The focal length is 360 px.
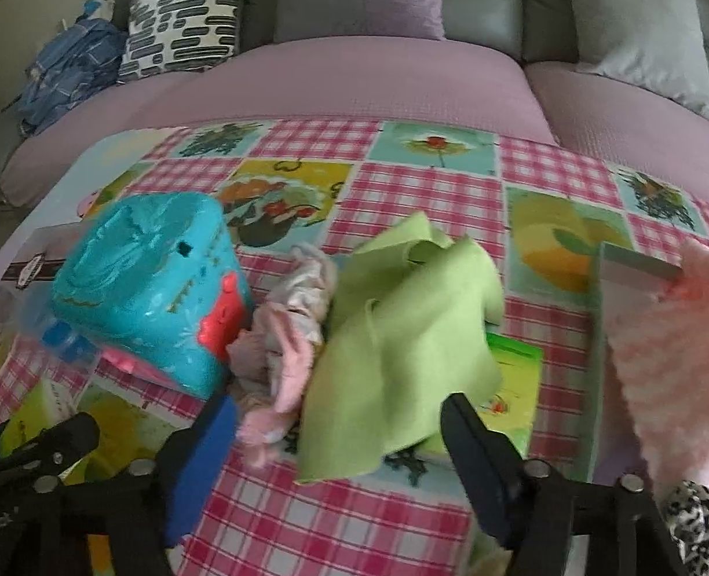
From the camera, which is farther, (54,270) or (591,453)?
(54,270)

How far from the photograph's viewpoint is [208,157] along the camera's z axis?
0.343m

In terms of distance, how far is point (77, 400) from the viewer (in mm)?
177

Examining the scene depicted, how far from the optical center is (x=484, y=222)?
0.798 feet

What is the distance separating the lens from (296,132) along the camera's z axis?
353 mm

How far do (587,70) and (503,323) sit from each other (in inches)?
28.20

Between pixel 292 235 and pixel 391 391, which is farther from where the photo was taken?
pixel 292 235

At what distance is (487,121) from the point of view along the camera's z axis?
371mm

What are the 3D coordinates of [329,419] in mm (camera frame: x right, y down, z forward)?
(-9, 49, 126)

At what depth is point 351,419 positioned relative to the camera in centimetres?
12.6

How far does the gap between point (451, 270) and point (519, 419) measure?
70 mm

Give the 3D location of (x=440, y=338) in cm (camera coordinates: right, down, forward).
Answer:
(3.4, 2.0, 13.9)

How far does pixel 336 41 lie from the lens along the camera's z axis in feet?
2.114

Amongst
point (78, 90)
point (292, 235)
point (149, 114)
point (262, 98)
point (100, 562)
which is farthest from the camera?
point (78, 90)

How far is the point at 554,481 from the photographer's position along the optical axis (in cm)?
6.3

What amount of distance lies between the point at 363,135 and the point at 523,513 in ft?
1.125

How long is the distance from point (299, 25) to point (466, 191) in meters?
0.715

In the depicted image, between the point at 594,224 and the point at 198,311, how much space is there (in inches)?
11.10

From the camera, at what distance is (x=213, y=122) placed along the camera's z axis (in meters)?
0.431

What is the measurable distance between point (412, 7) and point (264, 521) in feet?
2.804

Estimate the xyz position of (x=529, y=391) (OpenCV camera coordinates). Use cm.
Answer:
(7.9, 4.5, 14.1)

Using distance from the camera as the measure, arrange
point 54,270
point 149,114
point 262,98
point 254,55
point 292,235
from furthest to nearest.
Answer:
point 254,55 > point 149,114 > point 262,98 > point 292,235 > point 54,270
